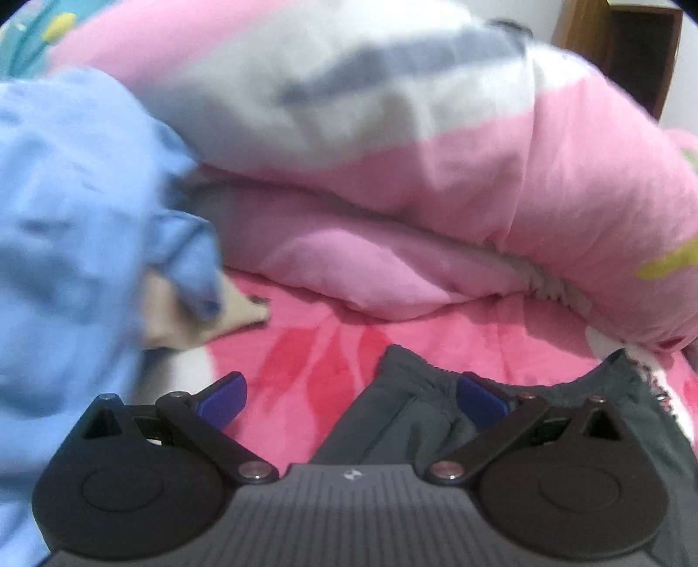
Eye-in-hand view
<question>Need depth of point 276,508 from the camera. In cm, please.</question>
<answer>That's 4.8 cm.</answer>
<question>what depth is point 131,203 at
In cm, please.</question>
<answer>Roughly 10.6 cm.</answer>
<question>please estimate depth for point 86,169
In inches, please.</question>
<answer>Estimated at 3.3 in.</answer>
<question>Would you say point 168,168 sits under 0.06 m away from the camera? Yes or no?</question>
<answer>No.</answer>
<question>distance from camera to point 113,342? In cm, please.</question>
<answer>About 10.5 cm from the camera.</answer>
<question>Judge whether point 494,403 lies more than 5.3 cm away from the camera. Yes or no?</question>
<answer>Yes.</answer>
